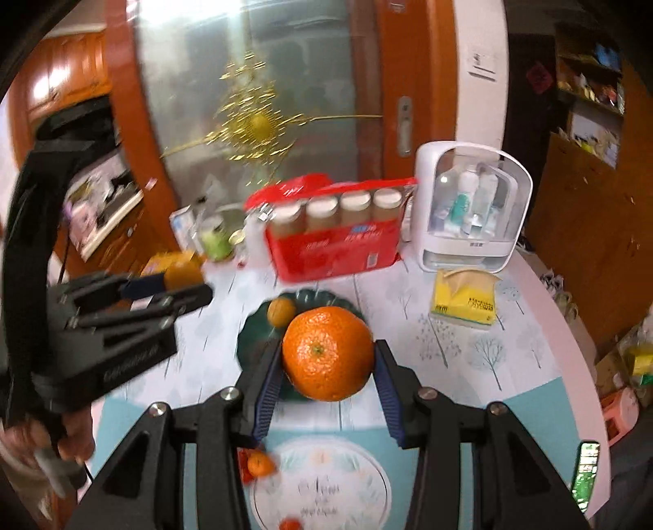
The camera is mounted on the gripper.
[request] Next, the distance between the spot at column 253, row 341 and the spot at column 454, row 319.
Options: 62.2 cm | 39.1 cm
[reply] 39.1 cm
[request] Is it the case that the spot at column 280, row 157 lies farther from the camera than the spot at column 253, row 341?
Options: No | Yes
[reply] Yes
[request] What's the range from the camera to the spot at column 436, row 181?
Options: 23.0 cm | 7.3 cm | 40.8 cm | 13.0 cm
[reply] 40.8 cm
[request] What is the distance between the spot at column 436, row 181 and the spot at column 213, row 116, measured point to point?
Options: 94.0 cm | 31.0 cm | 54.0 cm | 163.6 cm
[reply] 54.0 cm
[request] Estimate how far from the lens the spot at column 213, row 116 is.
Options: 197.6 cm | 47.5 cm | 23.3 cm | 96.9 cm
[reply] 47.5 cm
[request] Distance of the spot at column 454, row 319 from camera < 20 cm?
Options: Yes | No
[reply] No
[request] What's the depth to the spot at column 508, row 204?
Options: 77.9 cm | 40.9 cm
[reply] 40.9 cm
